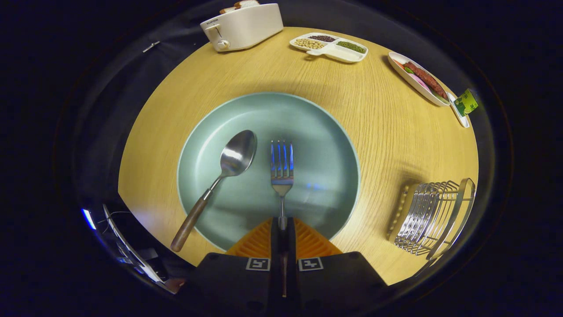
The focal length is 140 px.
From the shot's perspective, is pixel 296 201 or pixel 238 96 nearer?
pixel 296 201

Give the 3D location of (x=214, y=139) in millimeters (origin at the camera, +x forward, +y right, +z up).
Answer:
(160, -87, 35)

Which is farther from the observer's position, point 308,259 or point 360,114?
point 360,114

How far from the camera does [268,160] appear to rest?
0.156 meters

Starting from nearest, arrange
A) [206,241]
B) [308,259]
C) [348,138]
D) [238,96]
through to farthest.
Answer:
[308,259], [348,138], [206,241], [238,96]

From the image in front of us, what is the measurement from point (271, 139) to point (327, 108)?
8.9 cm

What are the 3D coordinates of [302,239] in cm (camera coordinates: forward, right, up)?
(9.8, 1.4, -6.7)

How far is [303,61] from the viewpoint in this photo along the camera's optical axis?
0.192 metres

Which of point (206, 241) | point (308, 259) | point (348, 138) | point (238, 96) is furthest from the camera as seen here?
point (238, 96)

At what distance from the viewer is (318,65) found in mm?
187

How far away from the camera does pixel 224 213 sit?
147 mm

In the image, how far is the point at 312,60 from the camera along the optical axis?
191 mm

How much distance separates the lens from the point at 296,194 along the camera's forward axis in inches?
5.78

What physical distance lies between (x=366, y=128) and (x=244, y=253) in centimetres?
19.6

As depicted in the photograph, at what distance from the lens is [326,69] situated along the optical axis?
0.184 m

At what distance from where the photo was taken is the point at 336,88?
17.4 cm

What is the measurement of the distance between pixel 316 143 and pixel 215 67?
0.291m

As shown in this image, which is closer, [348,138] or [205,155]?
[348,138]

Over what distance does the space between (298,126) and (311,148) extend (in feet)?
0.104

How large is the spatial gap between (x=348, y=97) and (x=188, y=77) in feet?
1.152

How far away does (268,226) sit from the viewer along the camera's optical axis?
4.79 inches

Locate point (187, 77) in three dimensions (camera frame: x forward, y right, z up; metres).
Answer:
(0.222, -0.238, 0.243)

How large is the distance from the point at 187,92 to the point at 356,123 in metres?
0.312
